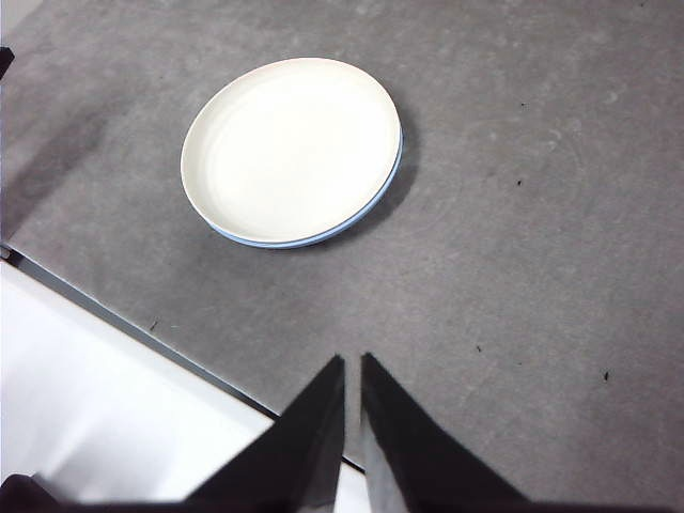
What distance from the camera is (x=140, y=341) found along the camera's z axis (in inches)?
16.12

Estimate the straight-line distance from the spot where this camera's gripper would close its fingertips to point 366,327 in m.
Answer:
0.247

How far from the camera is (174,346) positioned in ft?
1.303

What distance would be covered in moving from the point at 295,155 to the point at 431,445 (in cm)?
40.3

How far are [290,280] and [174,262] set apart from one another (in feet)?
0.381

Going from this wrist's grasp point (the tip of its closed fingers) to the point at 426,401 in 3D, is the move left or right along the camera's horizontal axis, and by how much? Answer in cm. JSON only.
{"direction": "right", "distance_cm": 5.2}

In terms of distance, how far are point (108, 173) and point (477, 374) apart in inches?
16.70

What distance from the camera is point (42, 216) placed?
50.5 cm

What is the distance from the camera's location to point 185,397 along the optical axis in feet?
1.232

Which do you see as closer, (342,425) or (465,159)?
(342,425)

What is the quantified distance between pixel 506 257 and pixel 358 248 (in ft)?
0.386

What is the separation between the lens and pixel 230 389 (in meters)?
0.374

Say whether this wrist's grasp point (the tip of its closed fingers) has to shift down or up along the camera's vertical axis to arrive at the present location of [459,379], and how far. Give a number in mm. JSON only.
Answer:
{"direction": "down", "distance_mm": 57}

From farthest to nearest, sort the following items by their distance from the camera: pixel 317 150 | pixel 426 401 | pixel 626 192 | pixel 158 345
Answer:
1. pixel 317 150
2. pixel 158 345
3. pixel 626 192
4. pixel 426 401

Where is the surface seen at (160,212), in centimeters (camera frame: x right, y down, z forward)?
(-18.6, -4.2, 47.4)

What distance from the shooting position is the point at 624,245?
1.171 ft

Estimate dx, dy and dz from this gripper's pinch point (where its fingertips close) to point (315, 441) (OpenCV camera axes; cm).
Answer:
(-0.7, 0.2, -4.3)

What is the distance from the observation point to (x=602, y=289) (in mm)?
345

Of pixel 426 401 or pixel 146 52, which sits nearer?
pixel 426 401

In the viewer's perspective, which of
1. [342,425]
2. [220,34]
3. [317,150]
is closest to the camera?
[342,425]

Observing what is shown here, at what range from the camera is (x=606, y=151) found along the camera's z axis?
1.306ft

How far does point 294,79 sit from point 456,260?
260 millimetres

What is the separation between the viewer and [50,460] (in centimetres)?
37.4

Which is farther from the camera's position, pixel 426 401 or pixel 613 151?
pixel 613 151

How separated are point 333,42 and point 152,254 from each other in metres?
0.305

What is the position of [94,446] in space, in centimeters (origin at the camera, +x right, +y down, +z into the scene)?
(-19.7, 14.7, 37.2)

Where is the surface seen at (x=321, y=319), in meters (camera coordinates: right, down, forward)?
(-0.023, 0.051, 0.380)
